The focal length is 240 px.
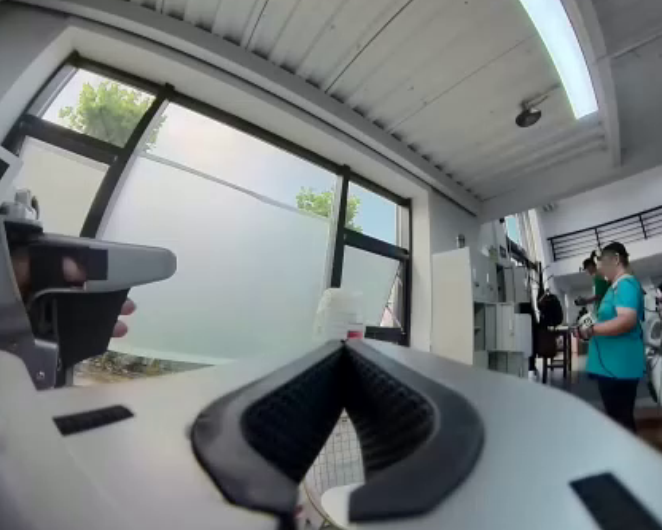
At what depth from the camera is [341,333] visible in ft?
4.110

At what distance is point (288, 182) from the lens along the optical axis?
1938 millimetres

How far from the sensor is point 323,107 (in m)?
1.641

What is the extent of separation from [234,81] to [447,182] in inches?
94.15

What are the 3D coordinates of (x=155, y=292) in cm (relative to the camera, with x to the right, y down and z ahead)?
(-110.1, 19.9, 135.5)

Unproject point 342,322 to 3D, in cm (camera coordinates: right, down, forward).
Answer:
(6.1, 30.0, 126.3)

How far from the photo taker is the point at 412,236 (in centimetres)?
249.1

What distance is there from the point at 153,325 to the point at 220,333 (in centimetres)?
42.7

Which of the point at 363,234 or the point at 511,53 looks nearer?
the point at 511,53

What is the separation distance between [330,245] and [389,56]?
1528 mm

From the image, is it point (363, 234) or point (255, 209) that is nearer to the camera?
point (255, 209)

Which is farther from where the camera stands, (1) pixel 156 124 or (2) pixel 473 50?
(1) pixel 156 124

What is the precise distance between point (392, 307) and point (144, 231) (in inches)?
89.04

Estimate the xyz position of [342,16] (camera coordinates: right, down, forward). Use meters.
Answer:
(0.057, -1.519, 1.025)

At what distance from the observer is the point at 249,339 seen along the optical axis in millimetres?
1639

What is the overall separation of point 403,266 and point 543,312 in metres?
2.109

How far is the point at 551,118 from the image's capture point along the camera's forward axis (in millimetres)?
1402

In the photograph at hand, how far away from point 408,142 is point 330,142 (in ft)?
2.727

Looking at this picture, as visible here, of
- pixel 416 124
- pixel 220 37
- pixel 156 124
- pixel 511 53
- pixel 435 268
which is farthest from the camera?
pixel 435 268

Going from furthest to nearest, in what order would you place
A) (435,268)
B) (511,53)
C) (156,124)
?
(435,268) → (156,124) → (511,53)

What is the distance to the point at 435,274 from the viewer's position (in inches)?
86.12

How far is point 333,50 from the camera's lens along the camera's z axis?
1272mm

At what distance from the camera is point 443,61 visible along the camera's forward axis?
1.214m
